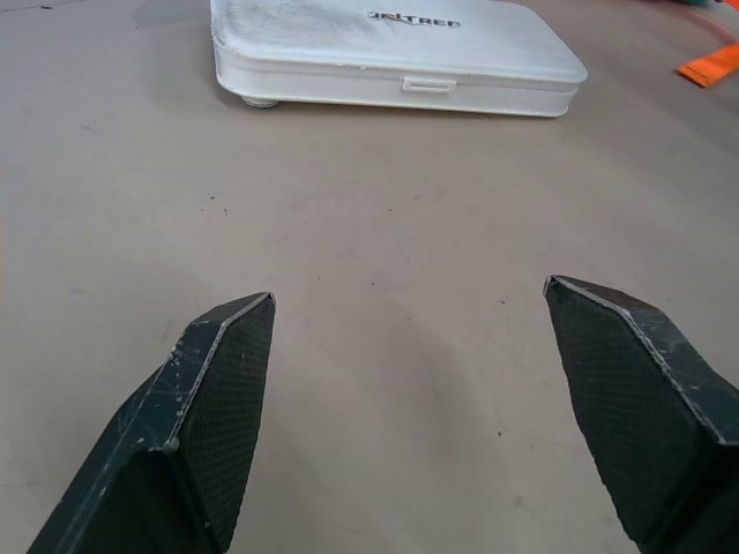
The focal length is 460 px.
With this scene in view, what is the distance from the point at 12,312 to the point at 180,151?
0.310 ft

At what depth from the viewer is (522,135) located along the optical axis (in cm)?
26.2

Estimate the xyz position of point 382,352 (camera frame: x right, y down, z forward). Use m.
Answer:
(0.004, 0.024, 0.150)

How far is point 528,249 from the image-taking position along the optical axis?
19.8cm

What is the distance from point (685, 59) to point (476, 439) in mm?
433

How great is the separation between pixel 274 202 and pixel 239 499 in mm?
133

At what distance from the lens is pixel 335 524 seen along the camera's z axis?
112 millimetres

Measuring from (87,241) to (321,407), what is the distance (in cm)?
10.3

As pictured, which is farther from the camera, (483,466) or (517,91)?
(517,91)

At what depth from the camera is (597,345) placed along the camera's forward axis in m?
0.079

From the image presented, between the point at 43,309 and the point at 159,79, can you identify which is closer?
the point at 43,309

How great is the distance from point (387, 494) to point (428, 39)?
226 mm

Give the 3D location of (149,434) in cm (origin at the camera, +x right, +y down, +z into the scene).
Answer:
(-2.8, 2.0, 5.7)

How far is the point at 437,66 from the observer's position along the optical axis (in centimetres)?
23.0

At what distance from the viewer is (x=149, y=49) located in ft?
0.811

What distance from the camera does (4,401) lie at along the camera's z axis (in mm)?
116

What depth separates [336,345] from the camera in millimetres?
149

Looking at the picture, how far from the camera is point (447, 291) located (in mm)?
173

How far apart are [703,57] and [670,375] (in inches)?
19.07

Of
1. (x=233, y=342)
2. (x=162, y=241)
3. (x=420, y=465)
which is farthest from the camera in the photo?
(x=162, y=241)

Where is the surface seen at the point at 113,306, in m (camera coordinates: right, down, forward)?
(-0.081, 0.009, 0.144)

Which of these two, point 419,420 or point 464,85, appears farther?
point 464,85

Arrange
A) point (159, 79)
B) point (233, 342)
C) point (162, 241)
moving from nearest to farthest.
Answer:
point (233, 342) < point (162, 241) < point (159, 79)
